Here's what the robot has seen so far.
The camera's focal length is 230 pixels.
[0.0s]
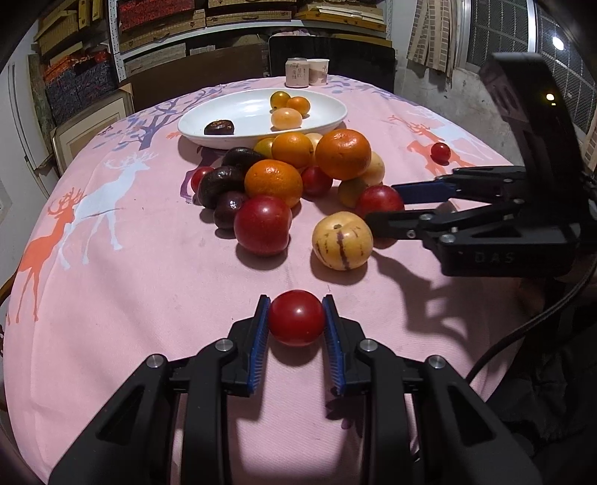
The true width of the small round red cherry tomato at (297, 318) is 2.6 centimeters.
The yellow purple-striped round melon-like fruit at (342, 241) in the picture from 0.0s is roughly 3.7 centimeters across.
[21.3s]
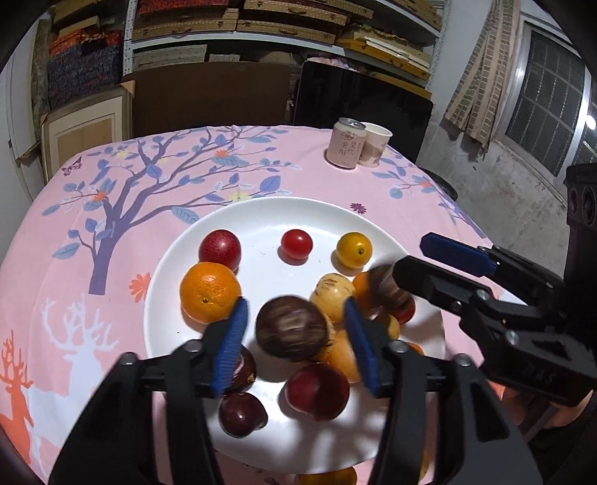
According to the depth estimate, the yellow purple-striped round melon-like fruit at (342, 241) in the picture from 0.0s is 13.3 centimeters from the camera.
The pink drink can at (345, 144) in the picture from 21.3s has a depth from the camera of 38.4 centimeters.
